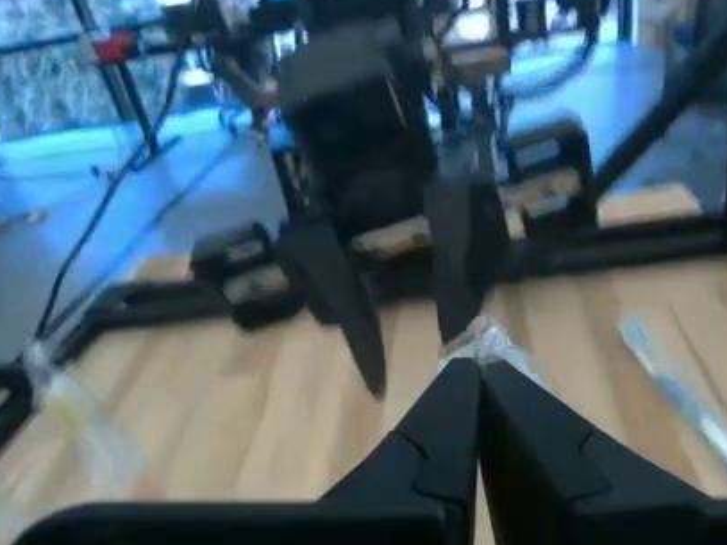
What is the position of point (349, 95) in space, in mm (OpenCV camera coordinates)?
(-5, -70, 230)

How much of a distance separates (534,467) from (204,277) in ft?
0.750

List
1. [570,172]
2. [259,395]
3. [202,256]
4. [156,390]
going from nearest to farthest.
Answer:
[570,172]
[202,256]
[259,395]
[156,390]

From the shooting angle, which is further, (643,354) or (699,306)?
(699,306)

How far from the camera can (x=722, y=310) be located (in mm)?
489

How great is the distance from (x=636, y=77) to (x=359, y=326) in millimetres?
3908

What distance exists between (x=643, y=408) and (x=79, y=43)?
4990mm

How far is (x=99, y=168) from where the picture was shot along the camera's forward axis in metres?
4.543

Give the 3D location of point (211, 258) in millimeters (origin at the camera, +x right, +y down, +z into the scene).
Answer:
(-67, -6, 270)

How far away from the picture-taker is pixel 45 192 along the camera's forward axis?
4.284 metres

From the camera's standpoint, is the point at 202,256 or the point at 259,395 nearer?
the point at 202,256

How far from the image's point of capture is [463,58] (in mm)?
1704

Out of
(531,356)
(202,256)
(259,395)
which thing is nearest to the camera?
(202,256)

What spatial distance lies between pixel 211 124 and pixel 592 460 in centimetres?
506.7

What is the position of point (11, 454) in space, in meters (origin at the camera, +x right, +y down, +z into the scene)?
(-0.313, 0.164, 0.553)

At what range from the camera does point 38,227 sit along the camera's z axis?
384.8cm

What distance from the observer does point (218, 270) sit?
0.898 feet

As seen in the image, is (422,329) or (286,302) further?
(422,329)

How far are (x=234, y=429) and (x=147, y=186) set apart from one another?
12.897 ft

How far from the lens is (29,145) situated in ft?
16.225

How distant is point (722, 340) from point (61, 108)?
5270mm

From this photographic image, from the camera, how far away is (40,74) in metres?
4.677

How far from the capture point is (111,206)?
3897 millimetres
